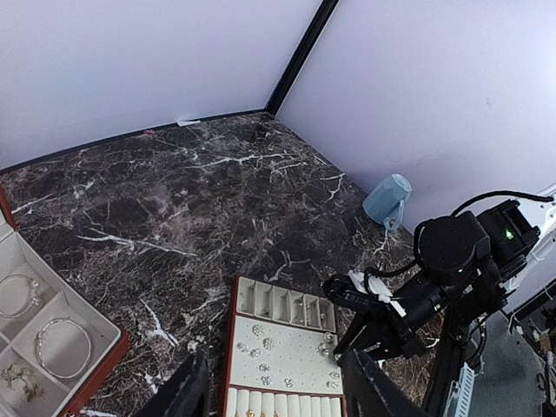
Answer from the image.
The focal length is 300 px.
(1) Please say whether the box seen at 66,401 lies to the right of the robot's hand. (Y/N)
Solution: N
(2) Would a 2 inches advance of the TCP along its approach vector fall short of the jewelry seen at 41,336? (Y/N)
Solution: Y
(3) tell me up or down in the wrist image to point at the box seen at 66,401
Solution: Down
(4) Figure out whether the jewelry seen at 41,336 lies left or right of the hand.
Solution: Left
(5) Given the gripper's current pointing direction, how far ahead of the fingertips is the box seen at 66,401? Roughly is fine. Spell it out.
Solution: One inch
